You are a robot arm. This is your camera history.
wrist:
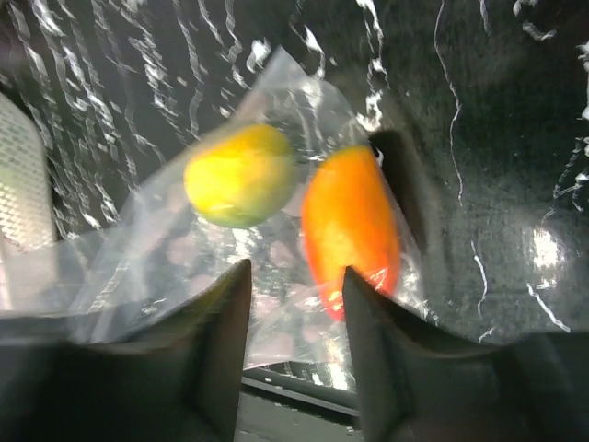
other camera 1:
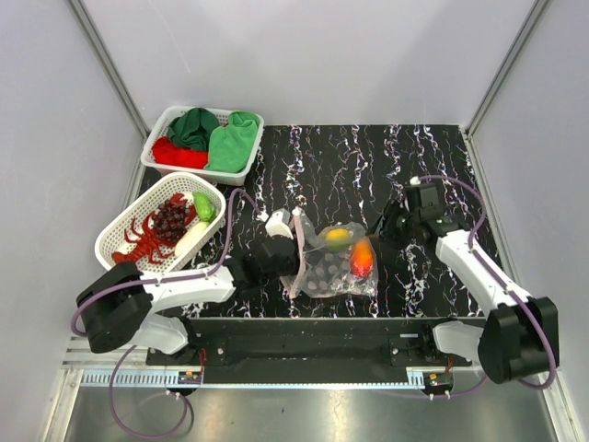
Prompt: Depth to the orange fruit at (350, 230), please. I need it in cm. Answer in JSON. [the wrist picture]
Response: {"answer_cm": 19.9}

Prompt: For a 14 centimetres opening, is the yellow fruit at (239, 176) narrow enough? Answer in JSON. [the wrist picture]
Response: {"answer": true}

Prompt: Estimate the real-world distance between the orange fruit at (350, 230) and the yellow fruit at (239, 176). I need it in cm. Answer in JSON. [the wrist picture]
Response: {"answer_cm": 7.2}

